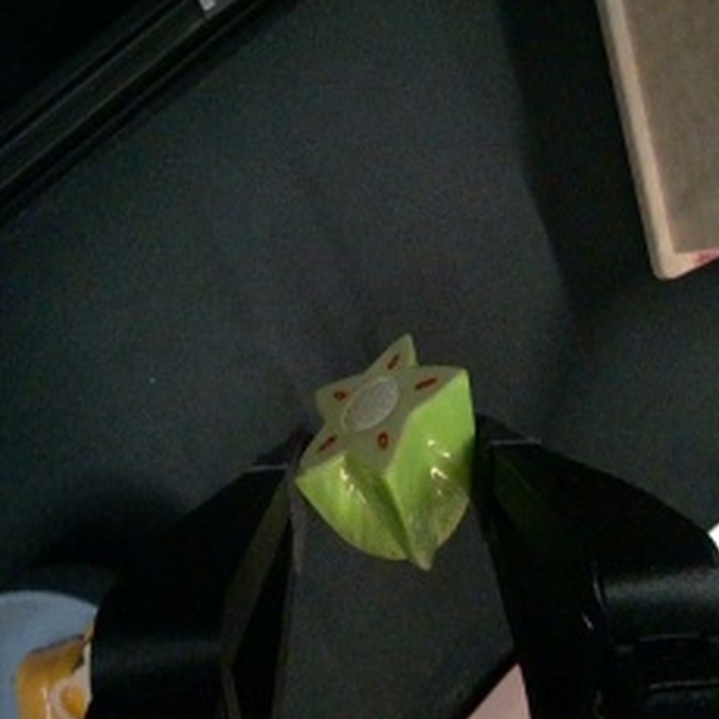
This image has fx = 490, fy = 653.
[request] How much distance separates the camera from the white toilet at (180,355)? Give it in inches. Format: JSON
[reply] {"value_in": null}
[request] From the camera, how far is the black worktop at (351,182)? Give it in inches. Format: JSON
[reply] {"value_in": 10.1}
[request] Let me know the depth of pixel (420,57). Give it in inches. Format: JSON
[reply] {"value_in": 10.0}
